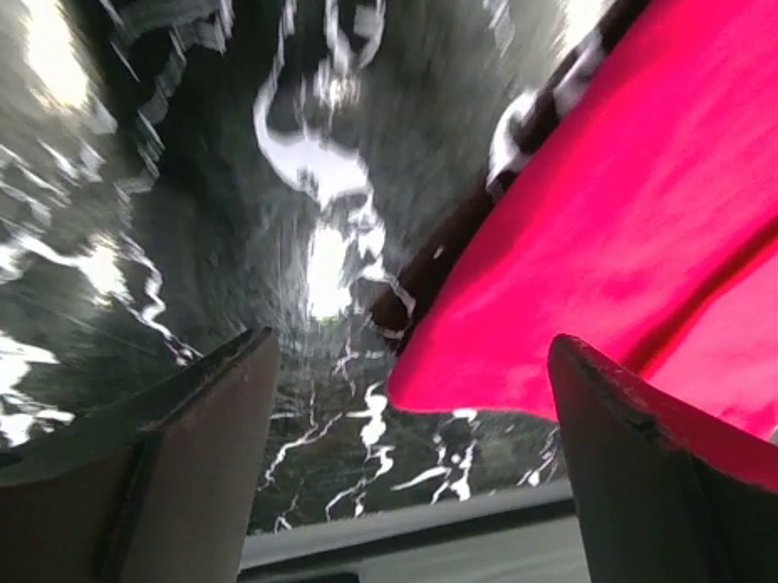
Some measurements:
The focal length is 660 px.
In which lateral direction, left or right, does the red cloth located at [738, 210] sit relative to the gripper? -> right
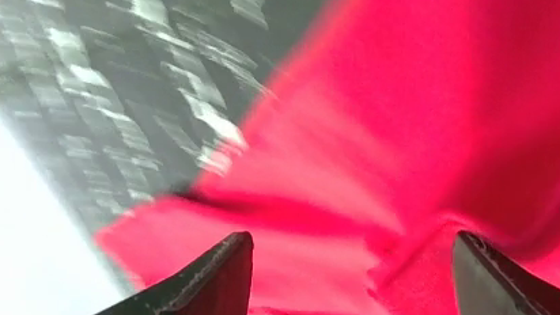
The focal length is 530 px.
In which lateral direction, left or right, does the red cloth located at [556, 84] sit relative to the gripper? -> right
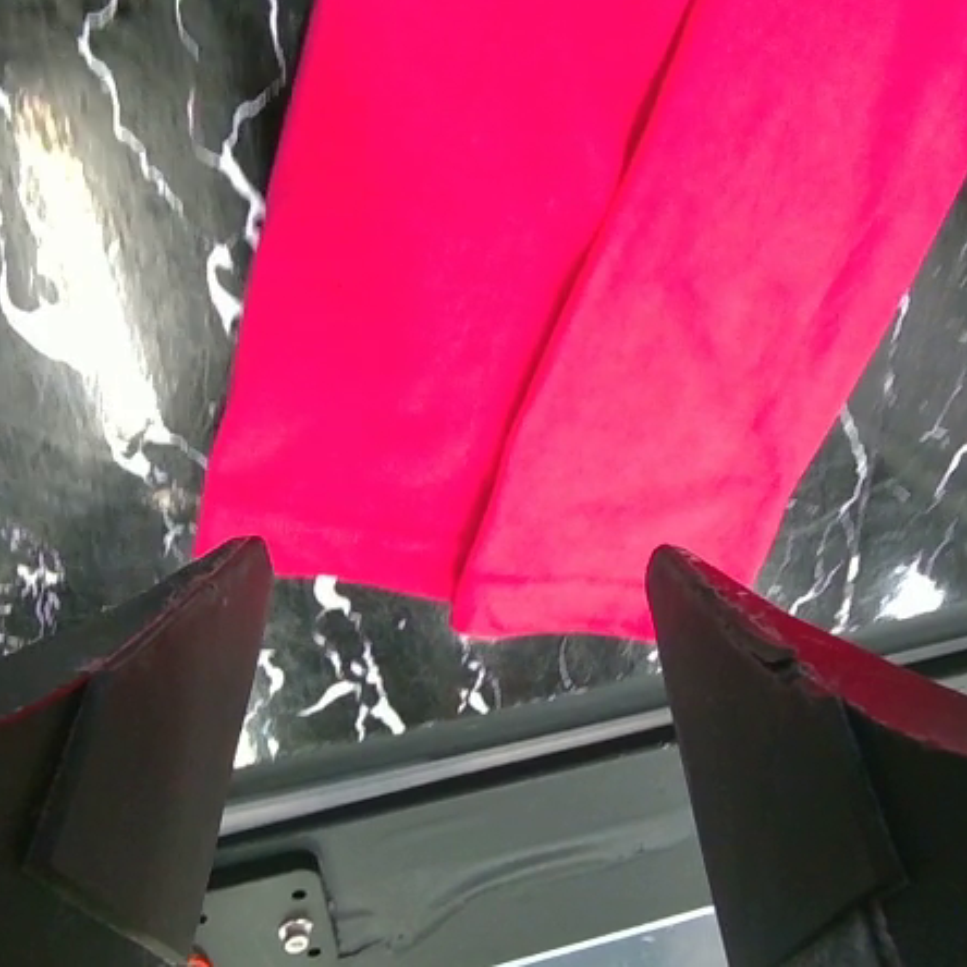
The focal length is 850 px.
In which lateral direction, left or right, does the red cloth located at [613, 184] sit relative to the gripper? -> right
